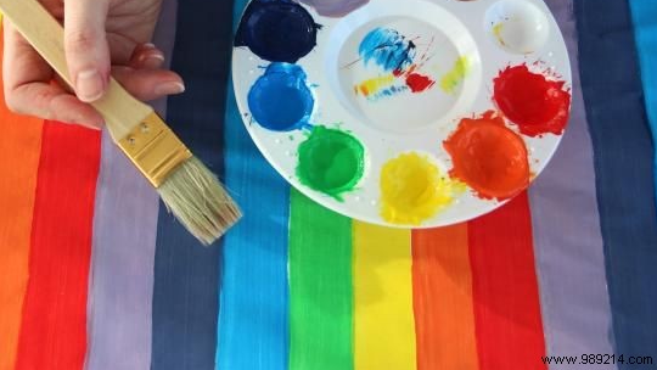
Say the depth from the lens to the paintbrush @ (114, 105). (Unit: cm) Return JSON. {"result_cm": 48.8}
